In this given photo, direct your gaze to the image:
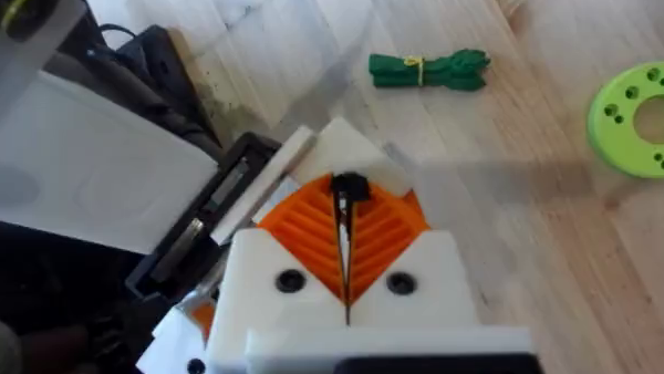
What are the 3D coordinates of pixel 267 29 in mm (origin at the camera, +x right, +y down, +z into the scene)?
(-63, -154, 395)

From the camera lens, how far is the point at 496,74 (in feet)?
1.139

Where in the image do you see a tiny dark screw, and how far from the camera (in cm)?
(348,189), 18.1 cm

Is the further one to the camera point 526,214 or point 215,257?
point 526,214

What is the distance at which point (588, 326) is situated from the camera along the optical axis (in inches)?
13.27

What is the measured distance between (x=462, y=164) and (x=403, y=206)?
20.3cm

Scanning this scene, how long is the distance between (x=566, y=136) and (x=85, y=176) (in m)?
0.344

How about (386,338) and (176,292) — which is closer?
(386,338)

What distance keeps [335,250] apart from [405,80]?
0.761 ft

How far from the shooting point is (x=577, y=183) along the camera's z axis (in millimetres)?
336

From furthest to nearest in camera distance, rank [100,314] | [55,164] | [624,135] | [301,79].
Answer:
1. [100,314]
2. [301,79]
3. [624,135]
4. [55,164]

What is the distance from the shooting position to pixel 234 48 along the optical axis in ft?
1.325

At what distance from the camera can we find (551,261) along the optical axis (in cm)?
34.2

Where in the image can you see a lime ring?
[643, 118]

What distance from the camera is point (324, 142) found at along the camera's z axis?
0.637ft

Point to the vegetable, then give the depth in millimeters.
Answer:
[428, 69], 336 millimeters

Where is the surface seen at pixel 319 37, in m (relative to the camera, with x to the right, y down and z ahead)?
(-0.012, -0.142, 0.383)

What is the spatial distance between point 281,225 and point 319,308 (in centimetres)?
4.8

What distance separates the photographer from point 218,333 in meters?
0.121

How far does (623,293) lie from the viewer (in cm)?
33.0
